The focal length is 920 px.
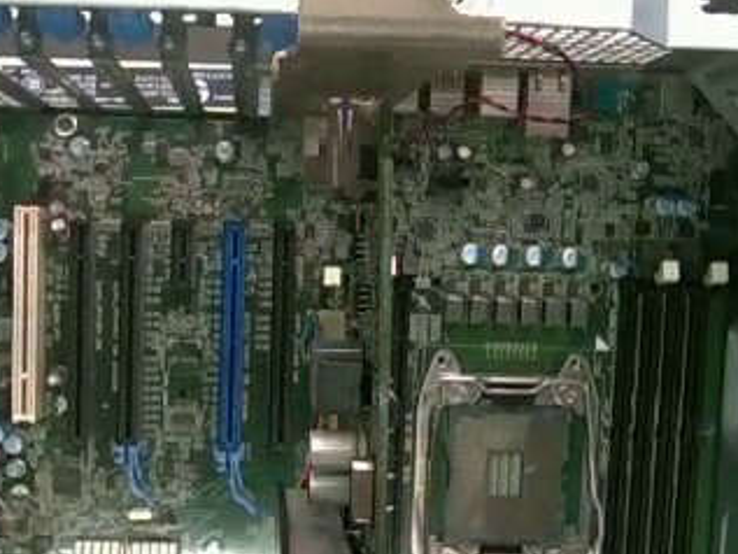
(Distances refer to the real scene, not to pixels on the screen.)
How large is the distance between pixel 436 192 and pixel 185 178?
0.10m

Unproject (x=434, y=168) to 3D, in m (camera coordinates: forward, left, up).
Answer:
(0.378, -0.025, 0.043)

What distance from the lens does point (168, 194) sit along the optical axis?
0.37 m

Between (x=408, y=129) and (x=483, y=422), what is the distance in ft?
0.41

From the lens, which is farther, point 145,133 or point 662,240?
point 662,240

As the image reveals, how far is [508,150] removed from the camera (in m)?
0.38

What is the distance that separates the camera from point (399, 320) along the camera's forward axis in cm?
38.0

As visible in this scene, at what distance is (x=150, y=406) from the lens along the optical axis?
0.37m

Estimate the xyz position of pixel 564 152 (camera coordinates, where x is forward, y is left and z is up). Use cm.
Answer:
(38.1, -7.8, 5.0)

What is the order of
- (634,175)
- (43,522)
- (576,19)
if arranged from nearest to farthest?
(576,19), (43,522), (634,175)

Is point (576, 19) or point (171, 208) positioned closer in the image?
point (576, 19)

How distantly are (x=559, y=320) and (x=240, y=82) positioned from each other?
170 millimetres

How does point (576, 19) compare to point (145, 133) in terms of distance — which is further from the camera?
point (145, 133)

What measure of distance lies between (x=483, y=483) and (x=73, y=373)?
0.573ft

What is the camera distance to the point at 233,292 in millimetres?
367

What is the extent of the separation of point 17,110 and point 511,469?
24.9 cm

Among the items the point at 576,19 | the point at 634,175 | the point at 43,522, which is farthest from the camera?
the point at 634,175

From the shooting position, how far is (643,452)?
1.288 feet

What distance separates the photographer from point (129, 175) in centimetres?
36.5

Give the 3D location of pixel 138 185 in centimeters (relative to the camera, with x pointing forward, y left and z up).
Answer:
(36.6, 9.3, 3.7)

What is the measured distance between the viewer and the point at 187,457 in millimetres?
369

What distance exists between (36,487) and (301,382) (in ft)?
0.39

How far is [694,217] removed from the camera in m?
0.39
